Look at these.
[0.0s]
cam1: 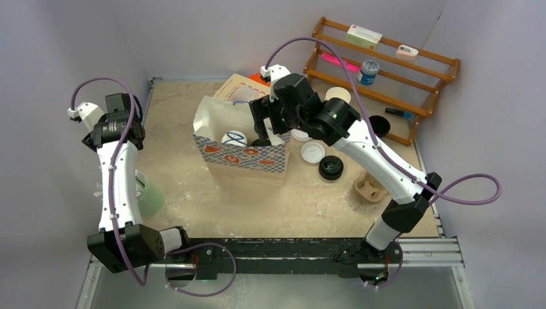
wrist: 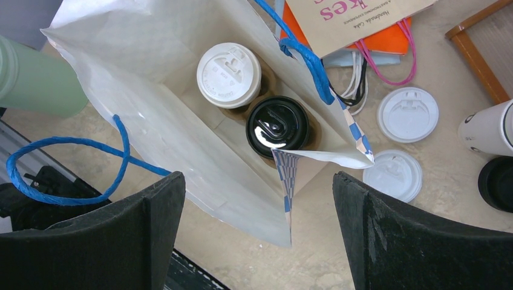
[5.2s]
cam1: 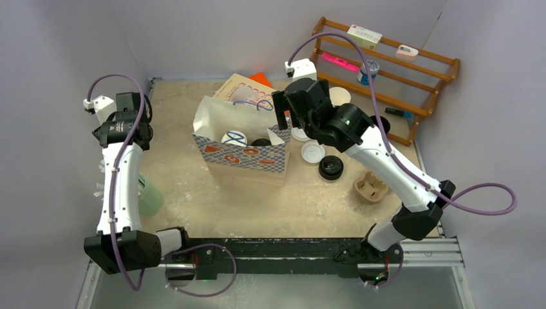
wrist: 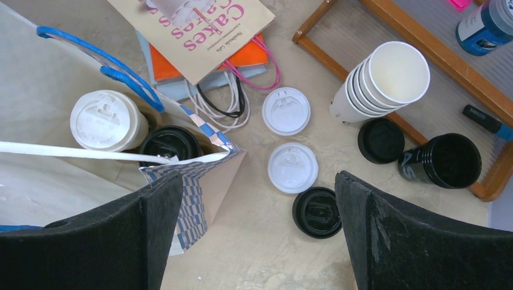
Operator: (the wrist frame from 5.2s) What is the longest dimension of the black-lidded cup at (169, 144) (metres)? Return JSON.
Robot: {"estimate_m": 0.072}
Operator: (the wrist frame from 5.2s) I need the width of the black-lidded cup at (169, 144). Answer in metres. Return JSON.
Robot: {"estimate_m": 0.047}
